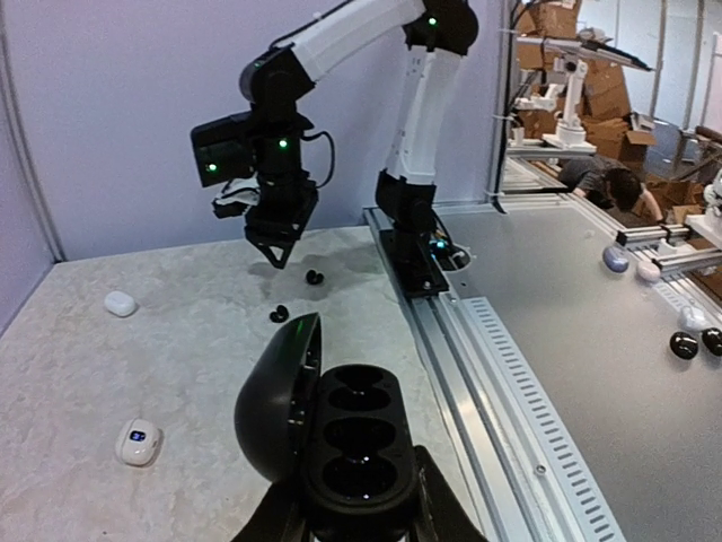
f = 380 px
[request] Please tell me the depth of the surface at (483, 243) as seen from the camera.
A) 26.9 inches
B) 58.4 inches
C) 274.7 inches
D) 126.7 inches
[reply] A
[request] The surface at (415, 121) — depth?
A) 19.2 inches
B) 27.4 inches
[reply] A
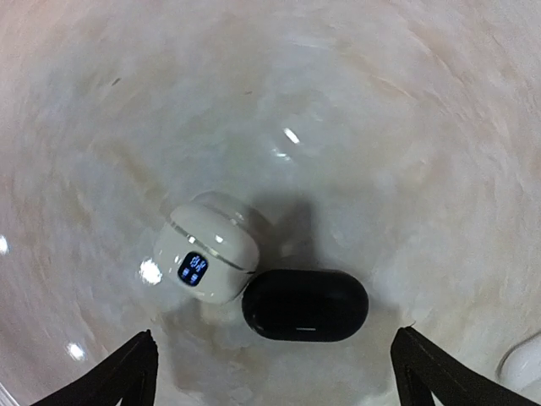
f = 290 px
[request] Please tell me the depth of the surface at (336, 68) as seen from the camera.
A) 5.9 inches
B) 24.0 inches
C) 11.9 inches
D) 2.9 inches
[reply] A
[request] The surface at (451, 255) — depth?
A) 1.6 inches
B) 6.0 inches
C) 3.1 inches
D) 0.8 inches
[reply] B
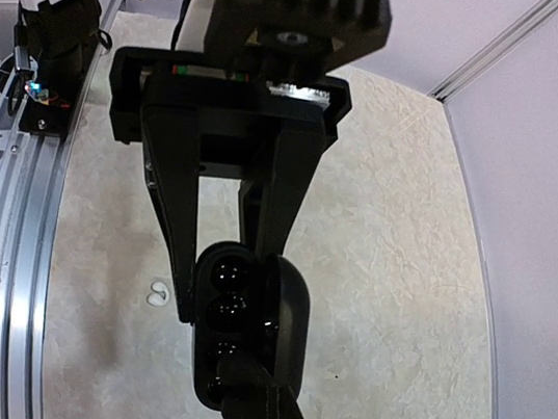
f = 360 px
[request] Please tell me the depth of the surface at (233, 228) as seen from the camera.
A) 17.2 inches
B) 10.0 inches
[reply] A
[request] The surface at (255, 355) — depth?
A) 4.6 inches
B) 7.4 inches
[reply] A
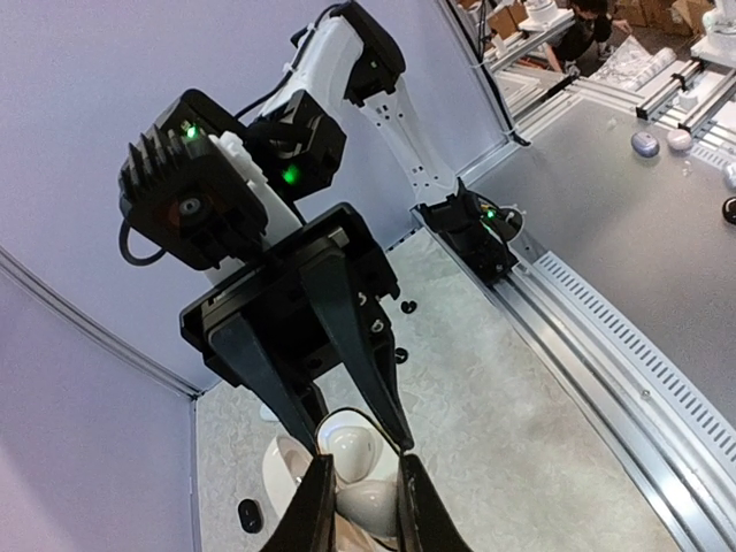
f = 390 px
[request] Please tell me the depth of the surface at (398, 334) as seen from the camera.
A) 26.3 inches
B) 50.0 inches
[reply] A
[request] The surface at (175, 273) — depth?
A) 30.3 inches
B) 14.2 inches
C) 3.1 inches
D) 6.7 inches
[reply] A
